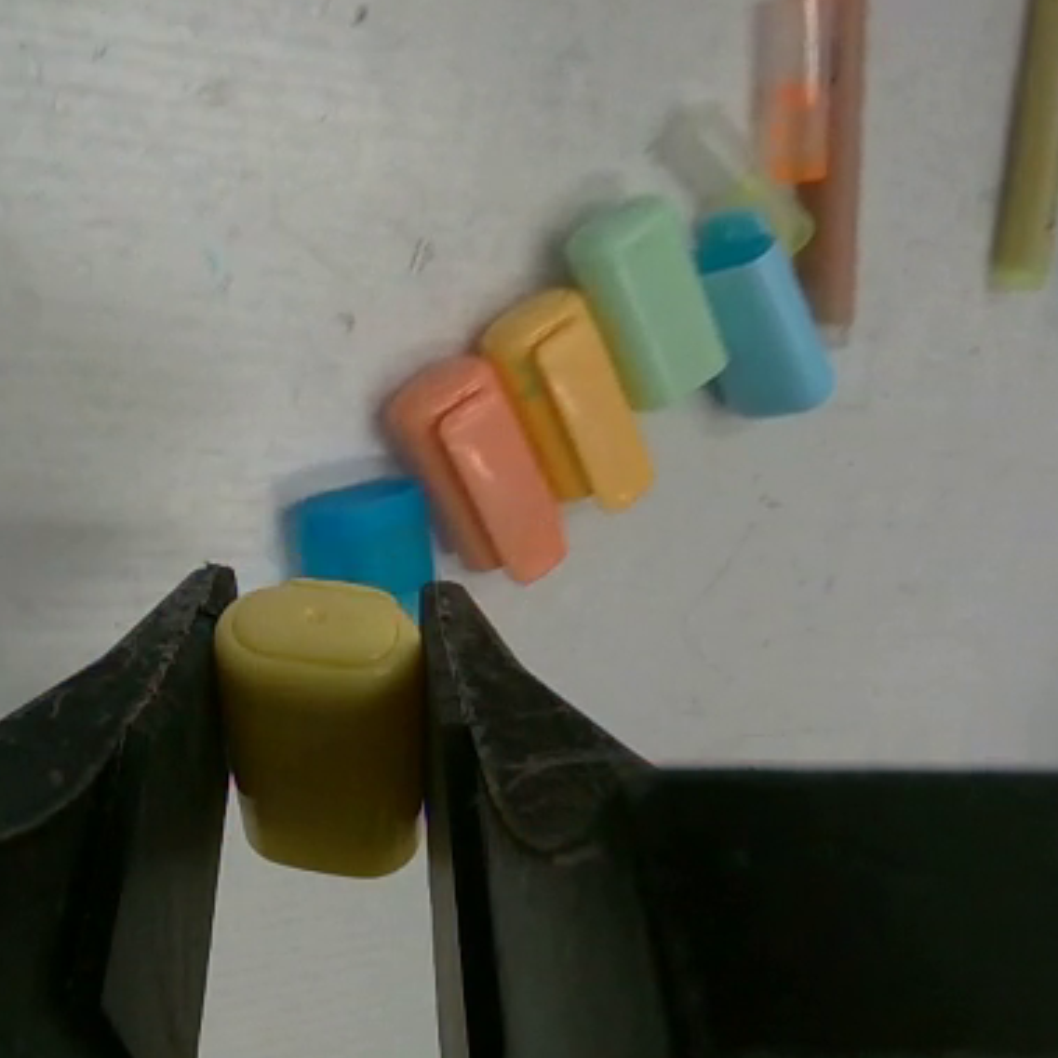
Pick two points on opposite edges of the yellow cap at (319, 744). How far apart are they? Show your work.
Real size ≈ 3.5 cm
Endpoints: (319, 582), (319, 869)
Size in the image = 869 - 582 = 287 px
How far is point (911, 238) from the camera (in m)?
0.265
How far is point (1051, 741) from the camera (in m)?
0.334
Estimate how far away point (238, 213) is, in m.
0.198
